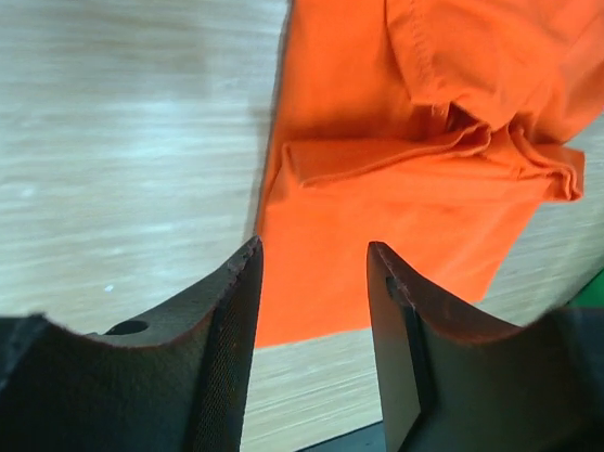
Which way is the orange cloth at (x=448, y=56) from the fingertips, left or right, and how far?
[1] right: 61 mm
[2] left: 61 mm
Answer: 1
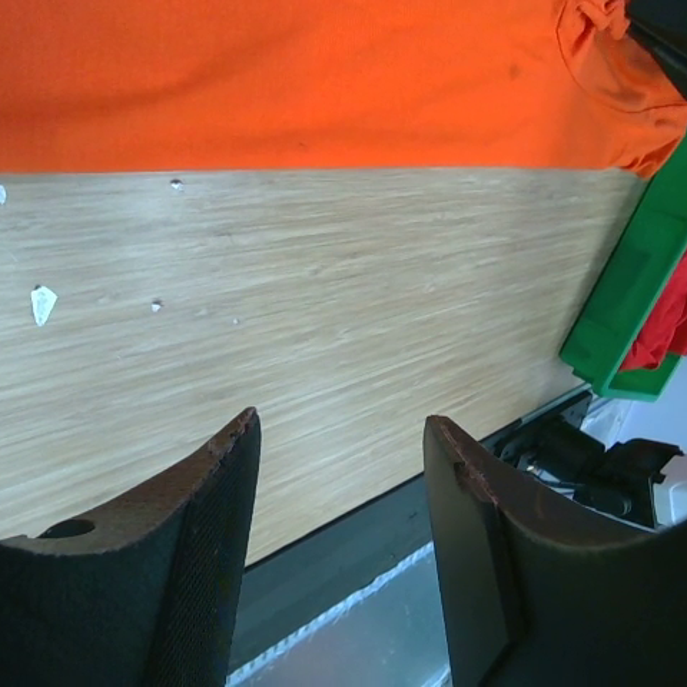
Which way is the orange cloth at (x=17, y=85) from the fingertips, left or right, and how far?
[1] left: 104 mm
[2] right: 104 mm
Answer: 1
